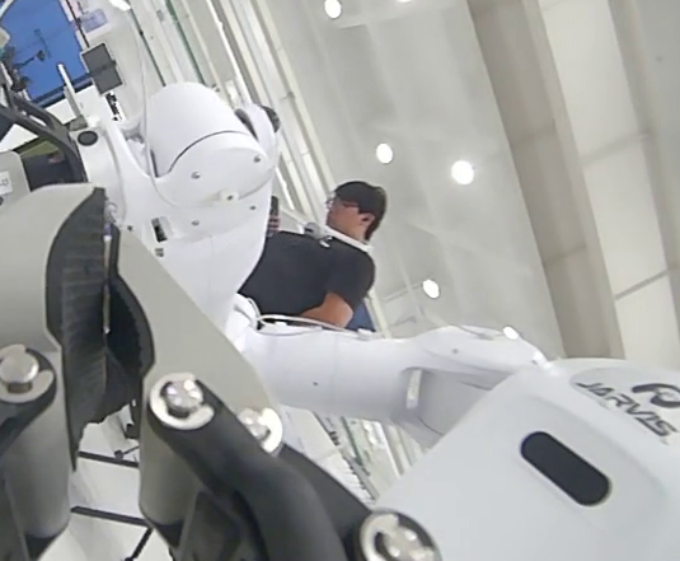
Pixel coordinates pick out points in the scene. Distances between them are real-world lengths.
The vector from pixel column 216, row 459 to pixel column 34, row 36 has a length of 4.8 m.
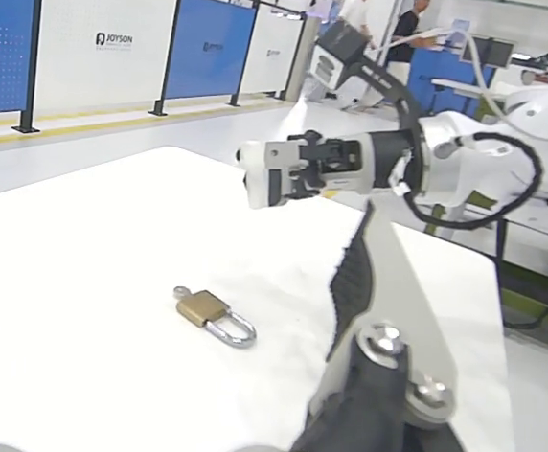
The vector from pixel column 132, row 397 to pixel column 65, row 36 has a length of 2.8 m.
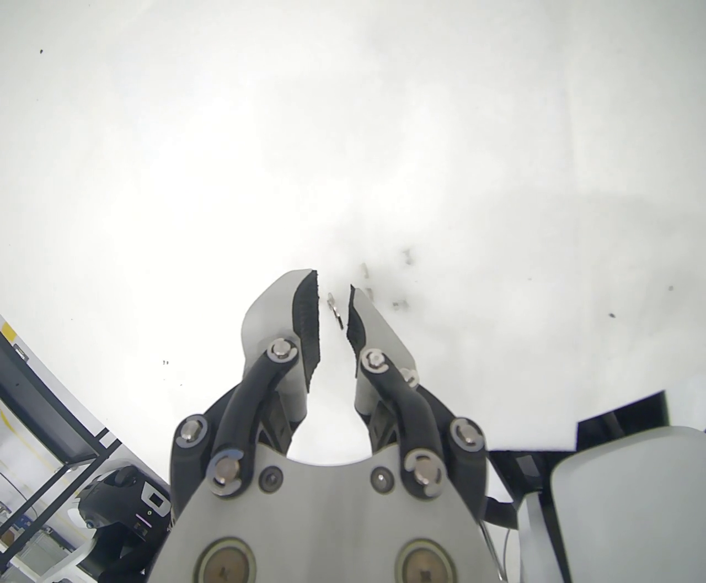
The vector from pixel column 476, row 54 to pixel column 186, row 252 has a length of 0.2 m.
